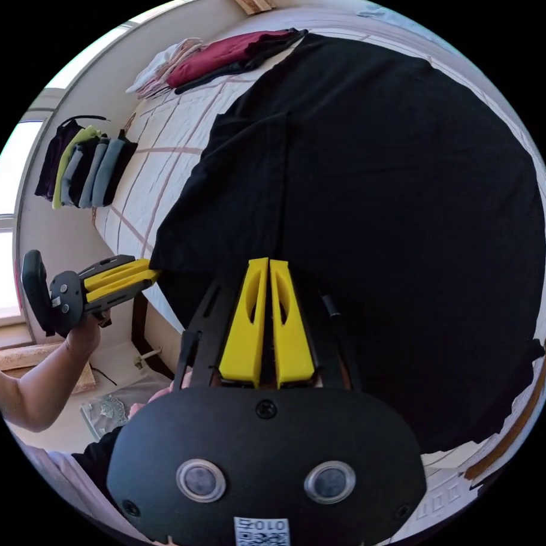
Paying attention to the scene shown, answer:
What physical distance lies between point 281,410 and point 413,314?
0.576ft

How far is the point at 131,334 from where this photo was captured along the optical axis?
52.46 inches

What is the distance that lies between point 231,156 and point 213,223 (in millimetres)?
98

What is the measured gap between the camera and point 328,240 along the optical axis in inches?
6.73

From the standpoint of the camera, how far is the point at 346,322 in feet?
0.54

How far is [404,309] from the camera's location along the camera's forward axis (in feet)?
0.46

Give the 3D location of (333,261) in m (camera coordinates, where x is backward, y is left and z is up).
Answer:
(-0.169, -0.063, 0.012)

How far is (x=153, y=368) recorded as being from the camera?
1232 mm

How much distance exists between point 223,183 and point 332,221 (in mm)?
152

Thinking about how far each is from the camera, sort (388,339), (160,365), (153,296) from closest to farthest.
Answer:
(388,339) < (153,296) < (160,365)

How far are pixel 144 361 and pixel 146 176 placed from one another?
168.5 centimetres

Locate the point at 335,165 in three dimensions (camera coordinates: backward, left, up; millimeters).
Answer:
(-166, -72, 125)

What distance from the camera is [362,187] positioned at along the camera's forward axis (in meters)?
0.16

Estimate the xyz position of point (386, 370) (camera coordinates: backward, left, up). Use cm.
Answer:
(-14.5, -13.1, -10.9)

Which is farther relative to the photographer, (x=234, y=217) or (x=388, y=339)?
(x=234, y=217)

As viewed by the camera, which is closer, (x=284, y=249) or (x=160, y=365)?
(x=284, y=249)

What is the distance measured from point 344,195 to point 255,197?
0.10 m

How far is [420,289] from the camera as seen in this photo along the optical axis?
0.14 metres

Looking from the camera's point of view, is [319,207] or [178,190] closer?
[319,207]

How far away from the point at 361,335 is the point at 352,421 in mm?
140

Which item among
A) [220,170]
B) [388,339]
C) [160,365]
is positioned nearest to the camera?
[388,339]

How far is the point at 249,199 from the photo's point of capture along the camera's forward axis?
0.650 feet

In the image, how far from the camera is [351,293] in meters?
0.16
